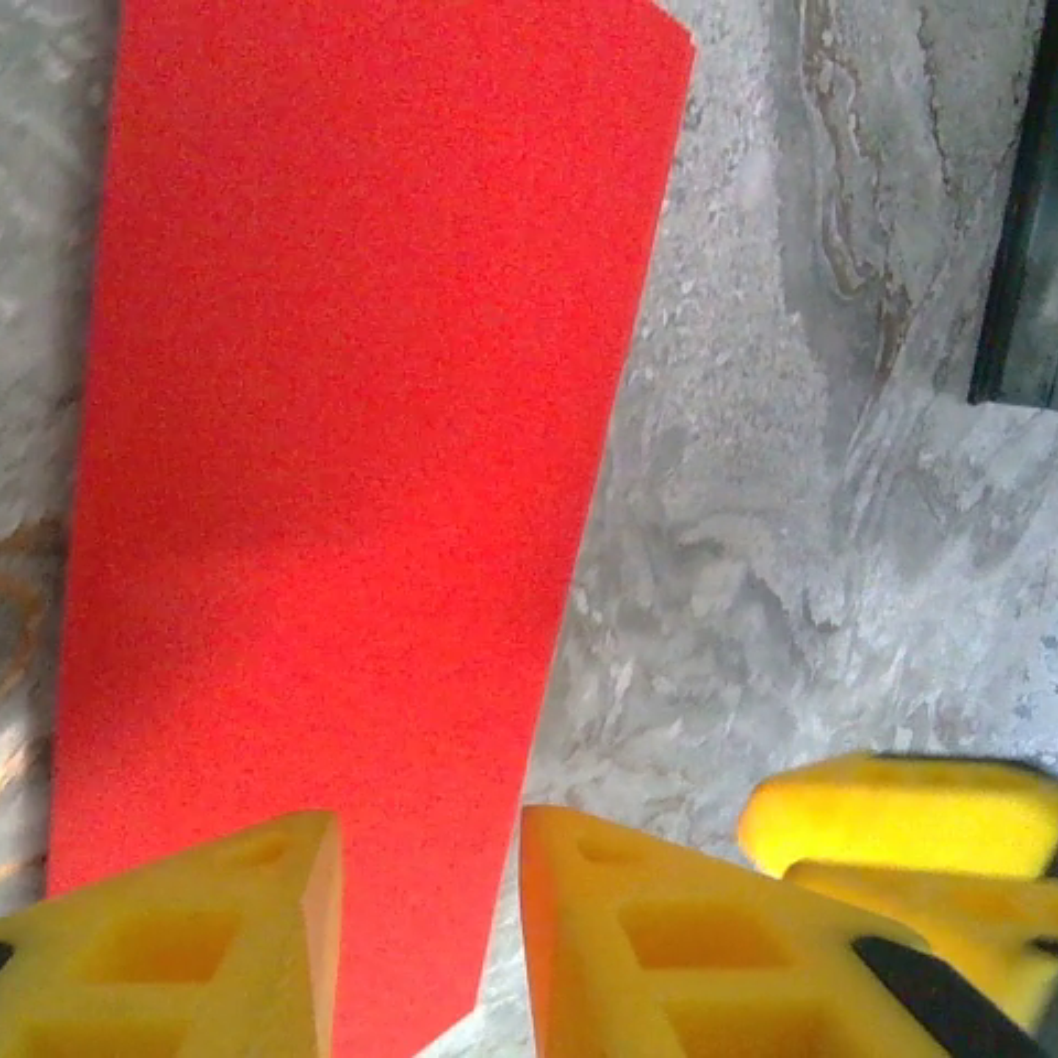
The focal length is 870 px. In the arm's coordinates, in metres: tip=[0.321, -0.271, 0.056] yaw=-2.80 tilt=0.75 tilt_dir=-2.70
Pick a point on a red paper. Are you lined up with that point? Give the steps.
Red paper: at (360, 441)
Where the gripper would land, going straight down: (239, 712)
Error right in the picture ≈ 0.022 m
Error up in the picture ≈ 0.035 m
Picture right, in the arm's axes = (cos(yaw), sin(yaw)) = (cos(-2.80), sin(-2.80)) = (-0.942, -0.335)
Picture up, in the arm's axes = (-sin(yaw), cos(yaw)) = (0.335, -0.942)
Move = error right × picture right + error up × picture up = 0.022 × (-0.942, -0.335) + 0.035 × (0.335, -0.942) = (-0.009, -0.040) m
Target = tip + move = (0.321, -0.271) + (-0.009, -0.040) = (0.312, -0.311) m
Length of the move = √((-0.009)² + (-0.040)²) = 0.041 m
Lined up (within 0.02 m)? 0.041 ≥ 0.02, so no
